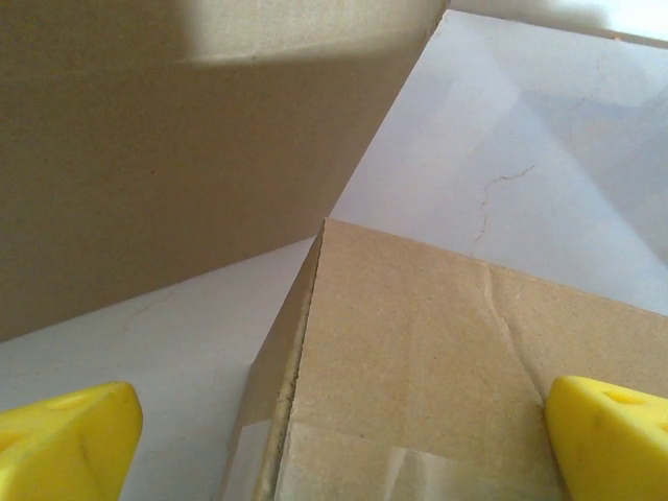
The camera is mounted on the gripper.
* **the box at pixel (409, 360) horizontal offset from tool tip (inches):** right: 0.6
